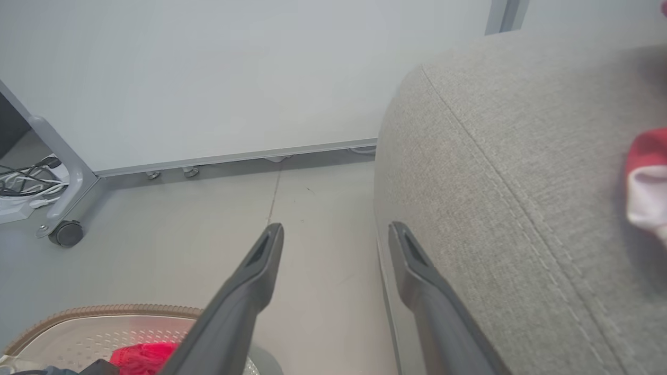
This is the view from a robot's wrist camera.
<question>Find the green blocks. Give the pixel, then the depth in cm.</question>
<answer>not visible</answer>
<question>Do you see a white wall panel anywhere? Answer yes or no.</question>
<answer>yes</answer>
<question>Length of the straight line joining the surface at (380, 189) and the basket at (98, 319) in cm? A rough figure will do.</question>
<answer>38 cm</answer>
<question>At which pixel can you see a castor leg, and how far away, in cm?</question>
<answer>(64, 232), 57 cm</answer>
